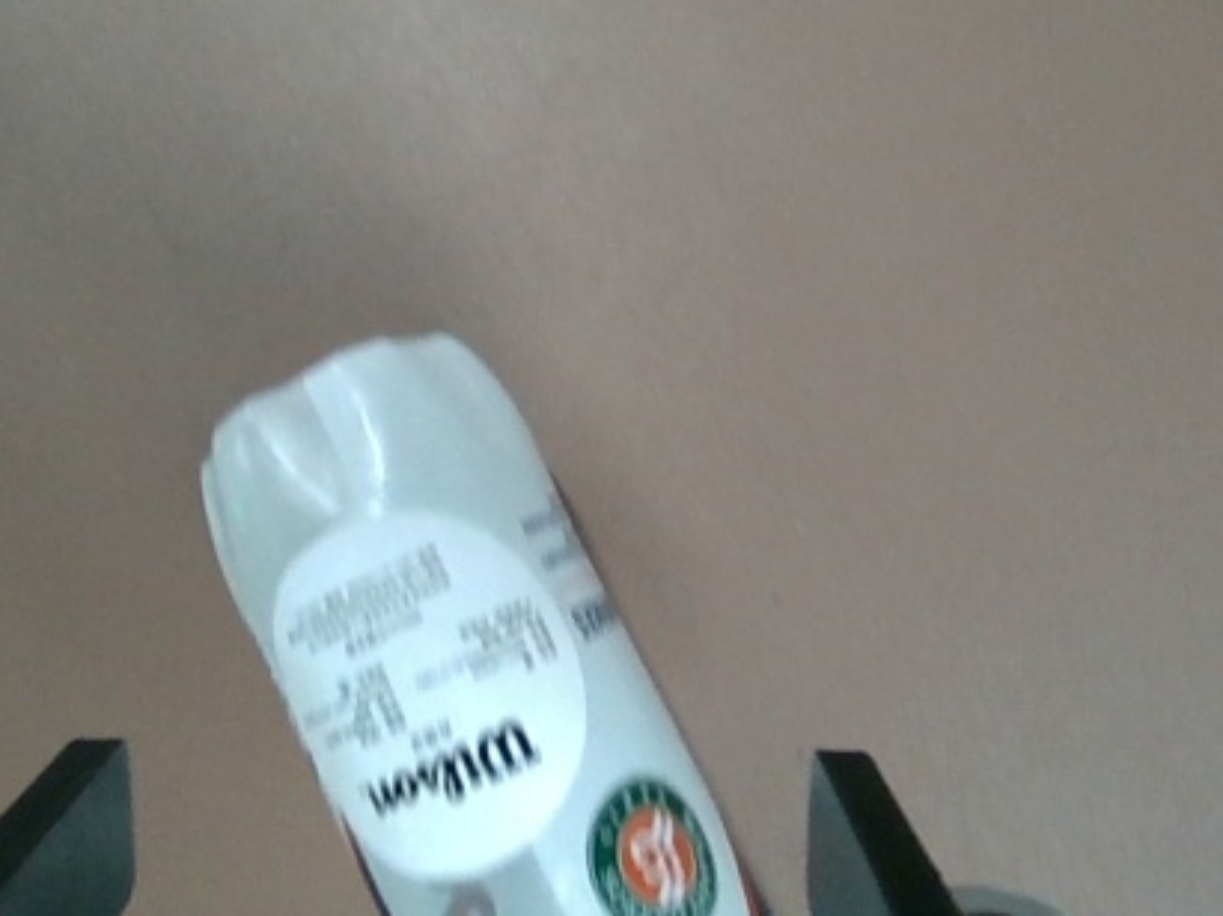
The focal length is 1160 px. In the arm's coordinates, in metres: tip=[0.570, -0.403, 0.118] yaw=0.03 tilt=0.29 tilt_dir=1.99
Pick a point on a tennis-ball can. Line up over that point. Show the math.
Tennis-ball can: pixel (432, 670)
Spot straight below the gripper: (521, 765)
Gap right in the picture ≈ -0.016 m
Gap up in the picture ≈ 0.018 m
Picture right, in the arm's axes = (cos(yaw), sin(yaw)) = (cos(0.03), sin(0.03)) = (1.000, 0.030)
Picture up, in the arm's axes = (-sin(yaw), cos(yaw)) = (-0.030, 1.000)
Move = gap right · picture right + gap up · picture up = -0.016 · (1.000, 0.030) + 0.018 · (-0.030, 1.000) = (-0.017, 0.018) m
Goal = tip + move = (0.570, -0.403) + (-0.017, 0.018) = (0.553, -0.385) m
Length of the move = √((-0.017)² + 0.018²) = 0.025 m
Already lined up (within 0.02 m)? 0.025 ≥ 0.02, so no
